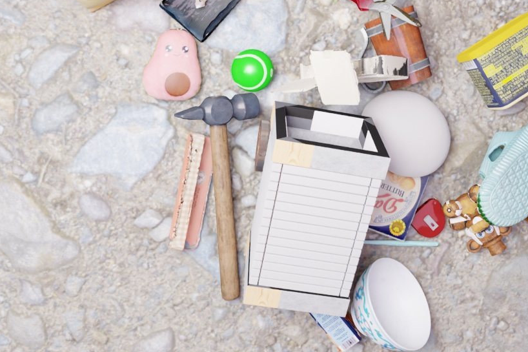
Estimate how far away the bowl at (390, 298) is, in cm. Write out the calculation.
Opposite edges: (390, 258), (390, 349)
Physical size: about 14.2 cm
Apparent size = 349 - 258 = 91 px
Focal length: about 590 px
Distance from the camera = focal length * physical size / apparent size = 590 * 14.2 / 91 = 92.1 cm
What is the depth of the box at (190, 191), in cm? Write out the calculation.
Opposite edges: (203, 135), (181, 249)
Physical size: about 18.0 cm
Apparent size = sqrt((203 - 181)^2 + (249 - 135)^2) = 116 px
Distance from the camera = focal length * physical size / apparent size = 590 * 18.0 / 116 = 91.6 cm
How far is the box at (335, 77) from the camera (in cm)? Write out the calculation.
Opposite edges: (294, 80), (406, 79)
Physical size: about 16.1 cm
Apparent size = sqrt((406 - 294)^2 + (80 - 79)^2) = 112 px
Distance from the camera = focal length * physical size / apparent size = 590 * 16.1 / 112 = 84.8 cm
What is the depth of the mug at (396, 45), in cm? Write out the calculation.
Opposite edges: (396, 18), (396, 89)
Physical size: about 11.2 cm
Apparent size = 89 - 18 = 71 px
Distance from the camera = focal length * physical size / apparent size = 590 * 11.2 / 71 = 93.1 cm
